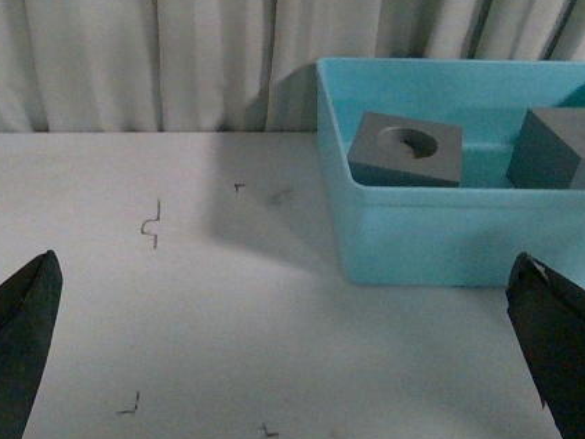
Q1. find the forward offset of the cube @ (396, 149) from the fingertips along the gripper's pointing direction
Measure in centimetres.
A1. The cube @ (396, 149): 33.7 centimetres.

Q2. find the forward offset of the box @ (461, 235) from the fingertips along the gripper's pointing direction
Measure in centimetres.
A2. The box @ (461, 235): 24.0 centimetres.

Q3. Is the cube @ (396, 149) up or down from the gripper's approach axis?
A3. The gripper should go down.

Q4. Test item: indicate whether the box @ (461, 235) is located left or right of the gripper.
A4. Right.

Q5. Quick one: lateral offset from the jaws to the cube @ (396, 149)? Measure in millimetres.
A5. Maybe 143 millimetres to the right.

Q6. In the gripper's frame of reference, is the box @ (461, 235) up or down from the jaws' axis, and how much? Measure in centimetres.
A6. It's 19.2 centimetres down in the gripper's frame.

